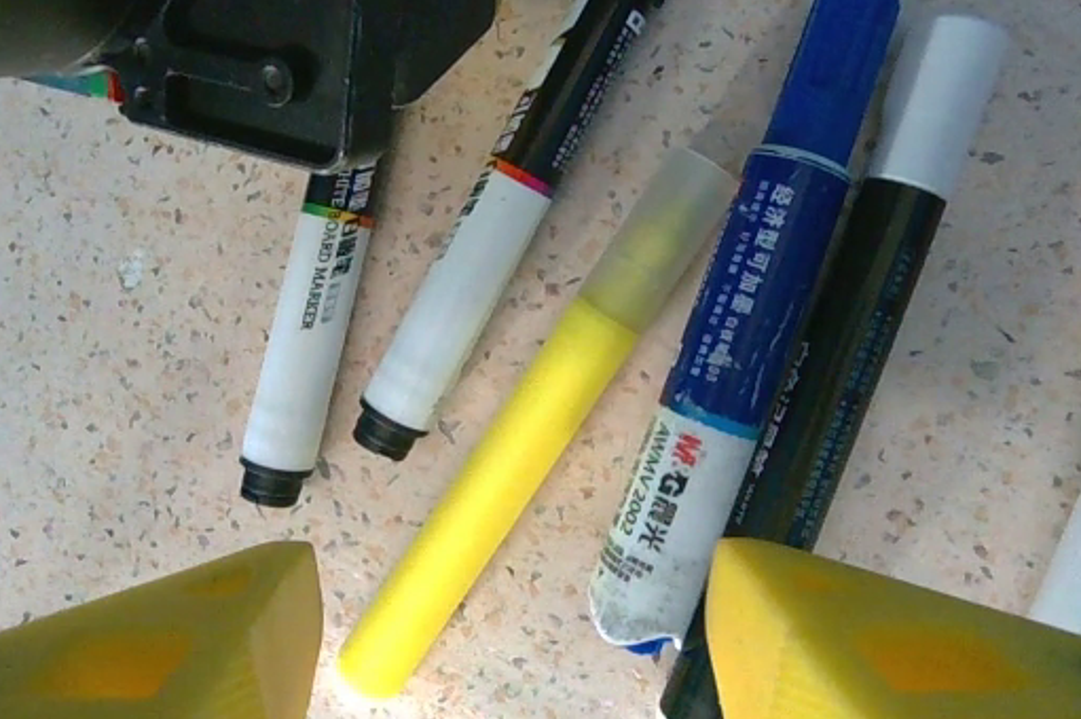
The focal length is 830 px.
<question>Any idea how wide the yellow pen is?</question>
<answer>0.6 in.</answer>
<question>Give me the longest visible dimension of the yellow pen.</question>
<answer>5.1 in.</answer>
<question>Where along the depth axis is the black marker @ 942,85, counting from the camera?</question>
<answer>5.6 in.</answer>
